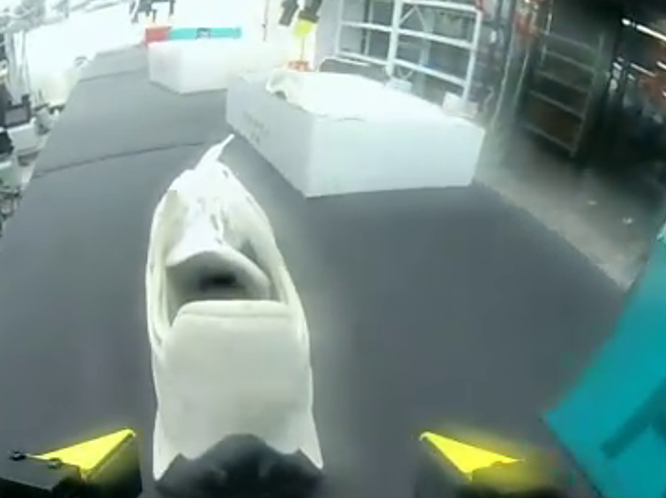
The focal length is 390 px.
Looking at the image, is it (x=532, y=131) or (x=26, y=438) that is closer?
(x=26, y=438)

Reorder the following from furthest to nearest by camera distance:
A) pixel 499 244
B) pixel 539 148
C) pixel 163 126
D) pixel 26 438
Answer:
pixel 539 148, pixel 163 126, pixel 499 244, pixel 26 438

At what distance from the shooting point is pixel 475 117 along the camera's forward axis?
10.598 feet

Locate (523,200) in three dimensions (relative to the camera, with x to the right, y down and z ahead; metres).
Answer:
(1.529, -0.426, 2.860)

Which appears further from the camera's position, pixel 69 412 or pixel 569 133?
pixel 569 133

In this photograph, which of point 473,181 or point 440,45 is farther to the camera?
point 440,45

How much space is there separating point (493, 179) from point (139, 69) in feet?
9.019

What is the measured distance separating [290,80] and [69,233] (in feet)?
1.576

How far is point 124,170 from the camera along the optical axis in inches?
19.52

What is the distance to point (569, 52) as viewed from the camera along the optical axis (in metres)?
3.530

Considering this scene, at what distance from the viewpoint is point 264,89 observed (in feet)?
1.724

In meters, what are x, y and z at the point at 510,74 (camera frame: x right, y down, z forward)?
(1.627, -1.603, 3.025)

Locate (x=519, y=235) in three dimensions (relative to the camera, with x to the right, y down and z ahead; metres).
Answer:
(0.250, -0.025, 0.481)

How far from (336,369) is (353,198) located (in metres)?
0.273

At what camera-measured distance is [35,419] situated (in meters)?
0.174

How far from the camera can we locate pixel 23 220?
14.40 inches

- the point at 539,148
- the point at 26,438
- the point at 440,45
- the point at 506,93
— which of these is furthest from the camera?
the point at 539,148

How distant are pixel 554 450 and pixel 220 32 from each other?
6.219 ft

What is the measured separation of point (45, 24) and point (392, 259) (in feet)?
12.319

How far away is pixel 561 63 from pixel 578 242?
267.3cm

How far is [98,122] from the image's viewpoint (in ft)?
2.351

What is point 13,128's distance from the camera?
7.302 feet

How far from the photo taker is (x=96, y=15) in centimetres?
283.5
